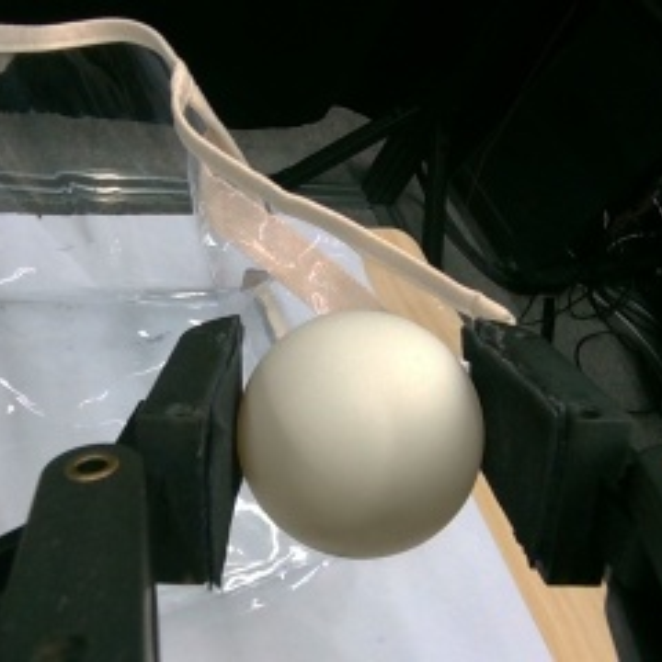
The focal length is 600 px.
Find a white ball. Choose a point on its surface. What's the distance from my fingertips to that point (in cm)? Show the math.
Where the fingertips would meet: pixel (355, 365), depth: about 11.2 cm
White ball: pixel (359, 431), depth: about 8.3 cm
Forward = object depth - fingertip depth = 8.3 - 11.2 = -2.9 cm
Right of the fingertips: about -0.2 cm
Down from the fingertips: about 0.7 cm
Distance = sqrt(forward^2 + right^2 + down^2) = sqrt((-2.9)^2 + (-0.2)^2 + 0.7^2) = 3.0 cm
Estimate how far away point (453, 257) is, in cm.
161.0
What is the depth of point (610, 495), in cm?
7.2
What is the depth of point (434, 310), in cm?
53.3
